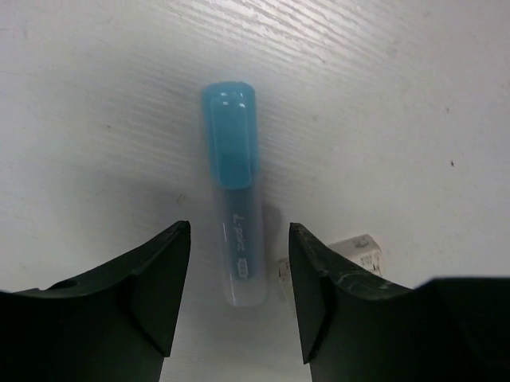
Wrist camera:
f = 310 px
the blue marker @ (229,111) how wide roughly 2.1 cm
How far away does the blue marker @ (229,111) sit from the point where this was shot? roughly 13.1 cm
